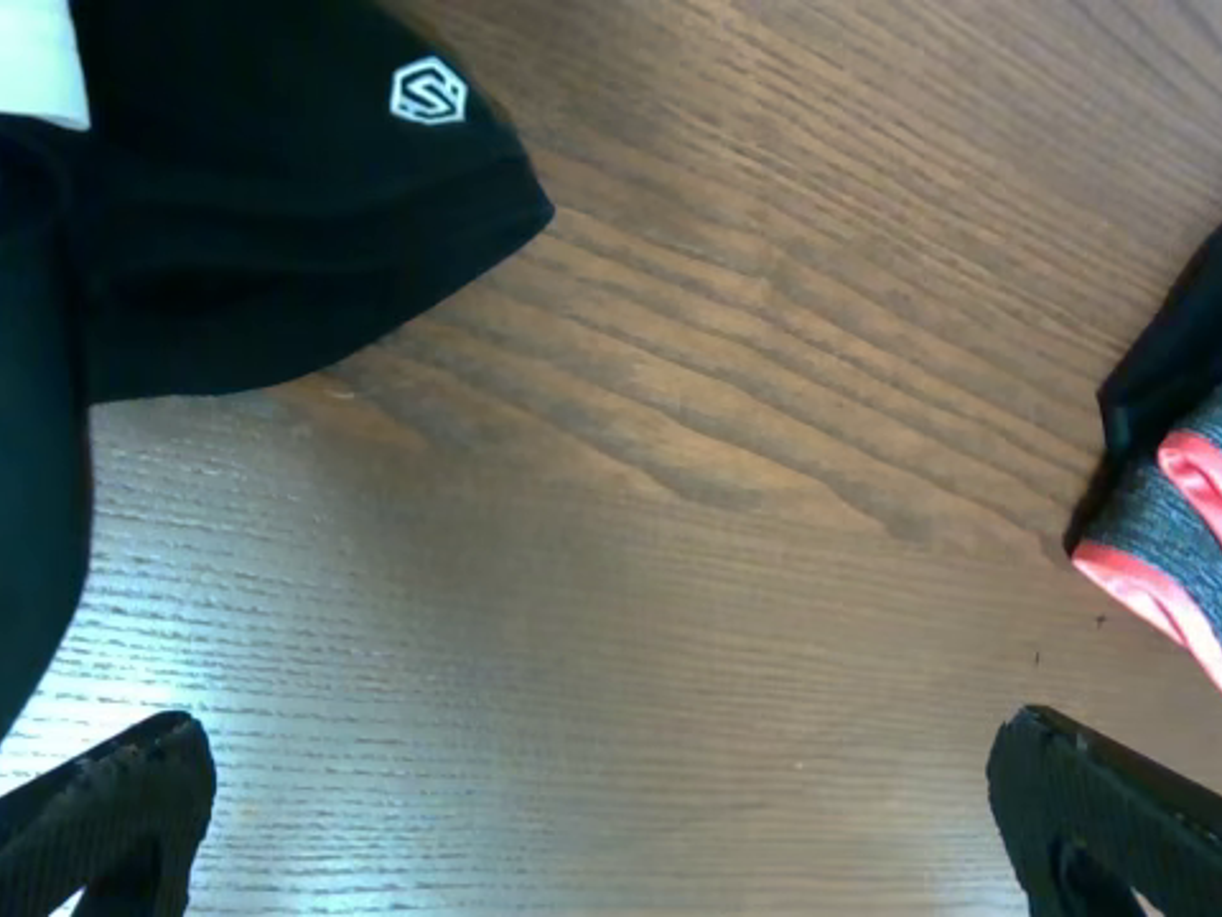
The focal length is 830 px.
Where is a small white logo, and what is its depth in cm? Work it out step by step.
Position in the image: (431, 90)
Edges: (393, 90), (467, 90)
Size in the image = 467 - 393 = 74 px
Physical size ~ 1.7 cm
Depth = focal length * physical size / size in the image = 830 * 1.7 / 74 = 19.1 cm
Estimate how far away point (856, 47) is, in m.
0.254
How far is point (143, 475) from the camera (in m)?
0.188
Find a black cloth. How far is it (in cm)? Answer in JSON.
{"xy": [176, 253], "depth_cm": 16.9}
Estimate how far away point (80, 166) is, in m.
0.155
